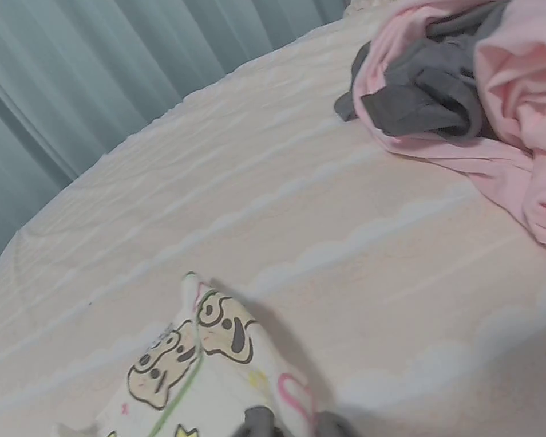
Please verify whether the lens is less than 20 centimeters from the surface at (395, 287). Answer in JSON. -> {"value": true}
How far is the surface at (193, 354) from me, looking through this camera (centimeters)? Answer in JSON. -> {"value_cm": 12.4}
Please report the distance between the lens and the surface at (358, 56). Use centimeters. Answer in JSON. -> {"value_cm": 27.4}
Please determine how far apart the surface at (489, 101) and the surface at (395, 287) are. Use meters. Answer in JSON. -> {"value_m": 0.100}
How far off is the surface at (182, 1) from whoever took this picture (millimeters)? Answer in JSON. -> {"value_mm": 953}
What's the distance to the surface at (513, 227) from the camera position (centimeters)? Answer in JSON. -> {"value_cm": 11.2}
